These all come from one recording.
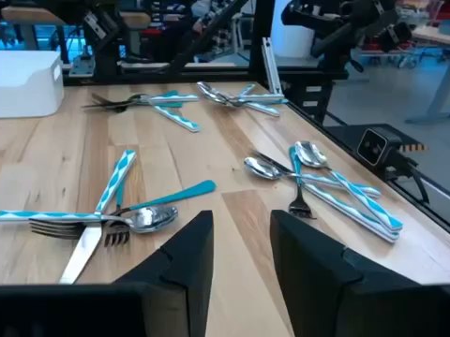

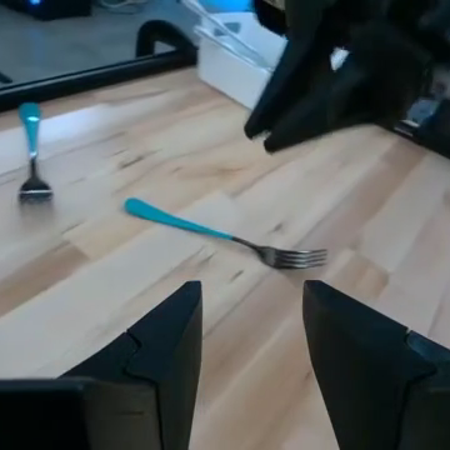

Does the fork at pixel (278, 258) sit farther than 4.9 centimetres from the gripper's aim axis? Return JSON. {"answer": true}
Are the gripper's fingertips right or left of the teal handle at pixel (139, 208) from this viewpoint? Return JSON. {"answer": "right"}
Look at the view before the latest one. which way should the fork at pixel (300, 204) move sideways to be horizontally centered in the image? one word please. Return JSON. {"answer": "left"}
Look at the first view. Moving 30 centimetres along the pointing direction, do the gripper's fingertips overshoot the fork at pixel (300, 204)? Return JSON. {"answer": true}
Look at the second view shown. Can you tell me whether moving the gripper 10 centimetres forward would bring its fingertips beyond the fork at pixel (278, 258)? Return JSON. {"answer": false}
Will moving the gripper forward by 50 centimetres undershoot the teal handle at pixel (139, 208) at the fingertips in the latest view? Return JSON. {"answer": false}
